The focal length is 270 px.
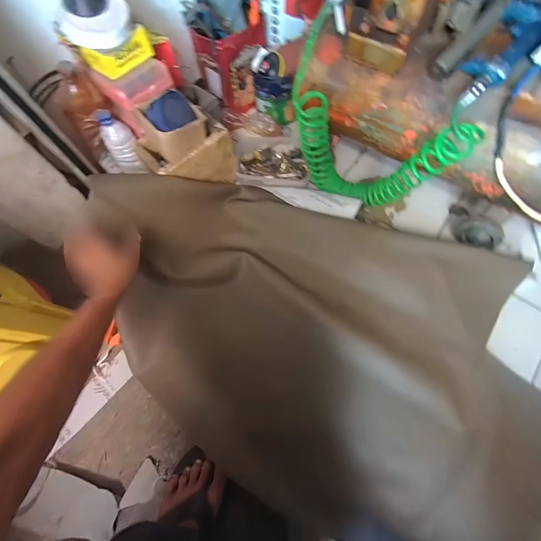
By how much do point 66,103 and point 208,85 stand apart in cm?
42.5

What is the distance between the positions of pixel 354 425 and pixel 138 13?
1104mm

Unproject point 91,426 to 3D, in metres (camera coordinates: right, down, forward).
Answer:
(-0.376, 0.327, 0.570)

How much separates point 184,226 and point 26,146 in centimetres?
32.8

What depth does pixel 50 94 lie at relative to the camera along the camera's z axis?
599 mm

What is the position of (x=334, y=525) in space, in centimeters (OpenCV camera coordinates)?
(11.8, 46.8, 50.0)

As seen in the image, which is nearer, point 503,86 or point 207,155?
point 503,86

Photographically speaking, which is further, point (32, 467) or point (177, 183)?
point (177, 183)

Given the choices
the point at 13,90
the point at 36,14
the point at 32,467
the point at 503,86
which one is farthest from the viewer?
the point at 36,14

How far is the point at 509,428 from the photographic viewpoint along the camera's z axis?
536mm

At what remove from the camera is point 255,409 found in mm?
613

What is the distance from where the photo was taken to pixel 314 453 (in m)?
0.566

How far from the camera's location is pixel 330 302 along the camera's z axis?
634mm

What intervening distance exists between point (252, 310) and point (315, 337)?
0.536ft

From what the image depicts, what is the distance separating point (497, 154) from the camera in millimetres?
480

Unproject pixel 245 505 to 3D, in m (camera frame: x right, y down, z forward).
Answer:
(-0.049, 0.454, 0.528)

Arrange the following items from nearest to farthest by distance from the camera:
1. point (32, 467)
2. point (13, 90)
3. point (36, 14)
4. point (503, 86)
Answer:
point (32, 467) → point (503, 86) → point (13, 90) → point (36, 14)

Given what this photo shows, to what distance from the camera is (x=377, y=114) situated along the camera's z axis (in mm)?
561

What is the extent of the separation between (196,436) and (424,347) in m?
0.520

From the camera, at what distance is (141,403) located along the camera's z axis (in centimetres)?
58.2

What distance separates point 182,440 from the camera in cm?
55.9

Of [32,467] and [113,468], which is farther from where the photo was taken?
[113,468]

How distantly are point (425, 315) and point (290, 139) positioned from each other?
623 mm
